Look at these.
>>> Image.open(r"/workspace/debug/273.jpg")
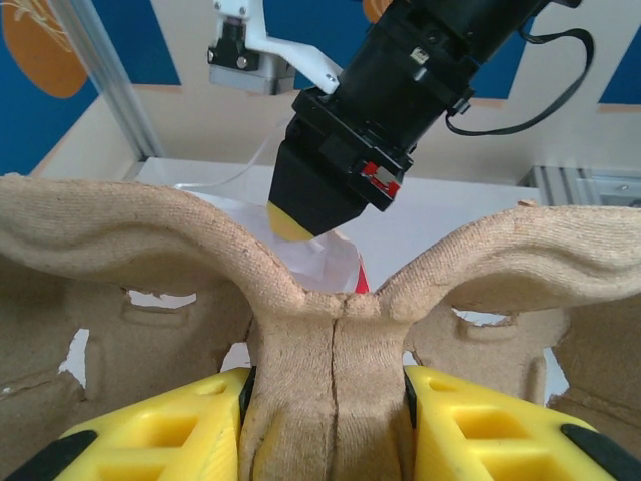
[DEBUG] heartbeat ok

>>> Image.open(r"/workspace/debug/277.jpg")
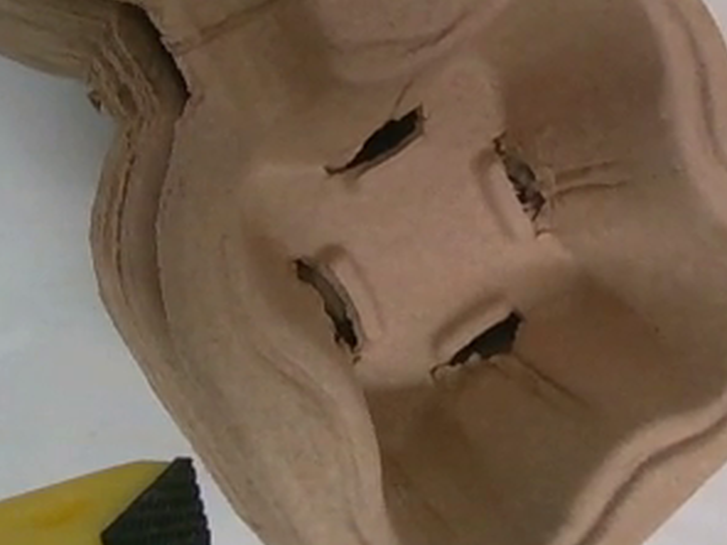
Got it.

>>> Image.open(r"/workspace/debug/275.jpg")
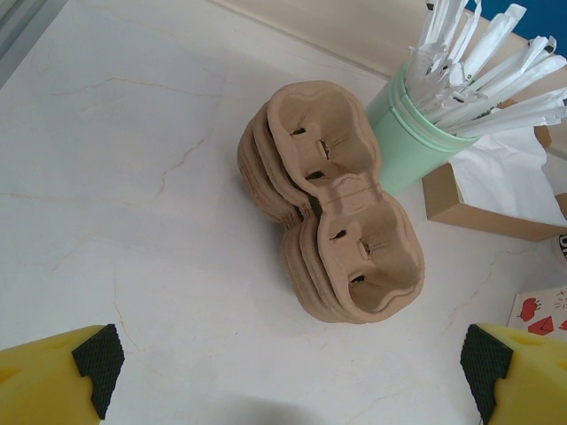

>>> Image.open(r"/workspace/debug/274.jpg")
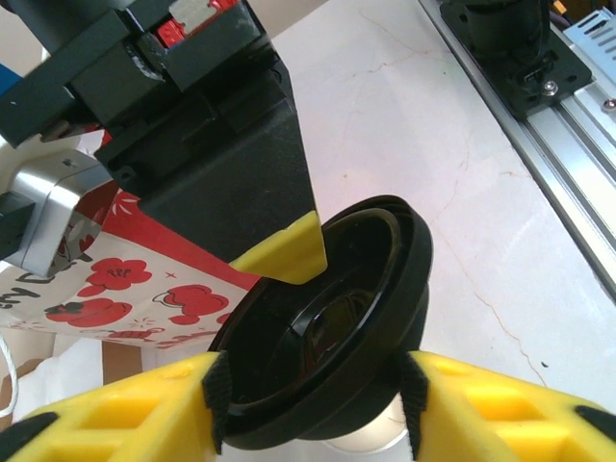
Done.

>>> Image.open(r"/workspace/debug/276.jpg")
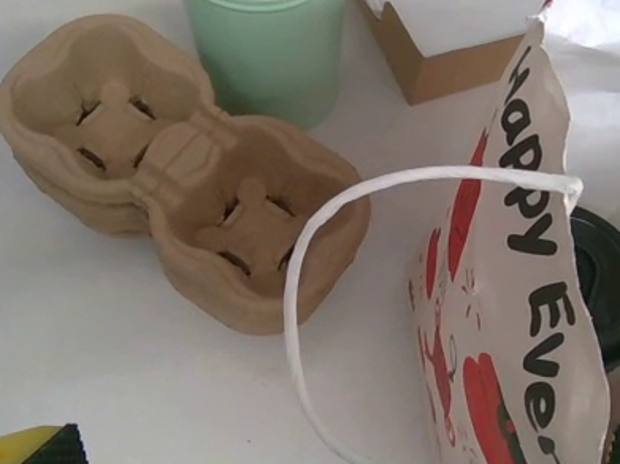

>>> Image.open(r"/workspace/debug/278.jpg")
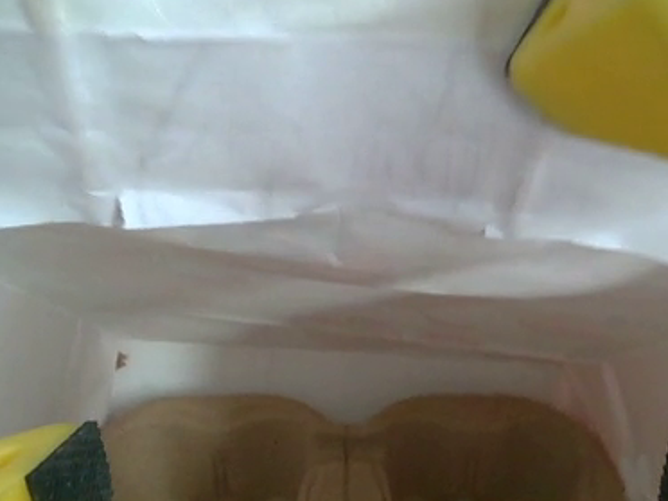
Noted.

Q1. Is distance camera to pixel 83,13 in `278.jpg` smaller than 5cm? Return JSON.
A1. {"value": false}

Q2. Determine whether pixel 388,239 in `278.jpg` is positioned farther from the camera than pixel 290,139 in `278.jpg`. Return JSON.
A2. {"value": true}

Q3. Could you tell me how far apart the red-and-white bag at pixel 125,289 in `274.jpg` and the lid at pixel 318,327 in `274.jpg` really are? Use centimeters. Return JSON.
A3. {"value_cm": 17}

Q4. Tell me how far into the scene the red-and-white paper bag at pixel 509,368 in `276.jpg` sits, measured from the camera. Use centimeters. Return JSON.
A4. {"value_cm": 18}

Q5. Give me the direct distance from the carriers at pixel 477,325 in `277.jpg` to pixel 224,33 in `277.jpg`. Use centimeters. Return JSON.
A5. {"value_cm": 9}

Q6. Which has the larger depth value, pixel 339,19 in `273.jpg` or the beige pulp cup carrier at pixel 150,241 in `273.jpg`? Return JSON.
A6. {"value": "pixel 339,19 in `273.jpg`"}

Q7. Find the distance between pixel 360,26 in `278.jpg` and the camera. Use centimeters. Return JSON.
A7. {"value_cm": 10}

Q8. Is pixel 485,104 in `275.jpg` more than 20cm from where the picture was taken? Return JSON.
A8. {"value": true}

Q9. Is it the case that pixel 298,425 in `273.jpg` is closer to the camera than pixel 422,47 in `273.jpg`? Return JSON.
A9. {"value": true}

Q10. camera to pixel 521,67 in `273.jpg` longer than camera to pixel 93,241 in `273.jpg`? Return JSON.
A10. {"value": true}

